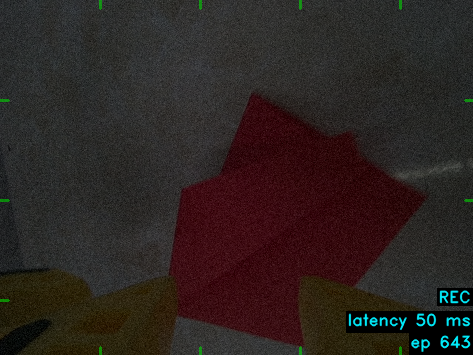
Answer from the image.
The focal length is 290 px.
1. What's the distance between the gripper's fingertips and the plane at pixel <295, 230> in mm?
About 61 millimeters.
